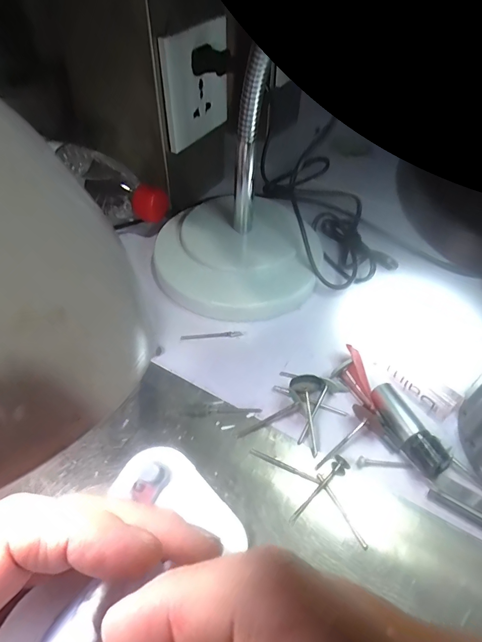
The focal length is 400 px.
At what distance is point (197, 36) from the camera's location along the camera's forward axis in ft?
1.07

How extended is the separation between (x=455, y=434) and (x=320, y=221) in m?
0.21

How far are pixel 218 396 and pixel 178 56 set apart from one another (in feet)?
0.86

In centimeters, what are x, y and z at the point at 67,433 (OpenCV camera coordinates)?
(-3.3, 2.1, 7.7)

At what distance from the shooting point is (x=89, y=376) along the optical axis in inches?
3.23

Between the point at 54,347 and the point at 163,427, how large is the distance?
0.620 ft

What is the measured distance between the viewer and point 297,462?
24.2 cm

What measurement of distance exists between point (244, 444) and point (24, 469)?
0.615 ft

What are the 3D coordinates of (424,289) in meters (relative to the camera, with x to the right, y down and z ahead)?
(0.159, -0.027, 0.348)

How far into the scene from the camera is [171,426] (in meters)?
0.26

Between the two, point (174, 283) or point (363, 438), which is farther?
point (174, 283)

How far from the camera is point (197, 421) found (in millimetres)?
257

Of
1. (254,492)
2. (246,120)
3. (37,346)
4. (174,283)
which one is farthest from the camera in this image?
(174,283)

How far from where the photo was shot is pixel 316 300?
0.33 meters

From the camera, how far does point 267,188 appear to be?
1.336 feet

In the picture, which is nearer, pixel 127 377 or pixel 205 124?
pixel 127 377

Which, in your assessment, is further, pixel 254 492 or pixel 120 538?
pixel 254 492

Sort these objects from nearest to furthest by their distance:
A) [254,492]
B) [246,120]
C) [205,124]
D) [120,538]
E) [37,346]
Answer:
[37,346]
[120,538]
[254,492]
[246,120]
[205,124]

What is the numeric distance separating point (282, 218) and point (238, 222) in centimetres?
4.4

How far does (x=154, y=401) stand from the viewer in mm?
268

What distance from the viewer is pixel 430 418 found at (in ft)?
0.87

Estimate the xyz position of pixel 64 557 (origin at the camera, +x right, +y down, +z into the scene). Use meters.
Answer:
(-0.045, 0.061, 0.103)

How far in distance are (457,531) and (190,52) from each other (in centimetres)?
38.0
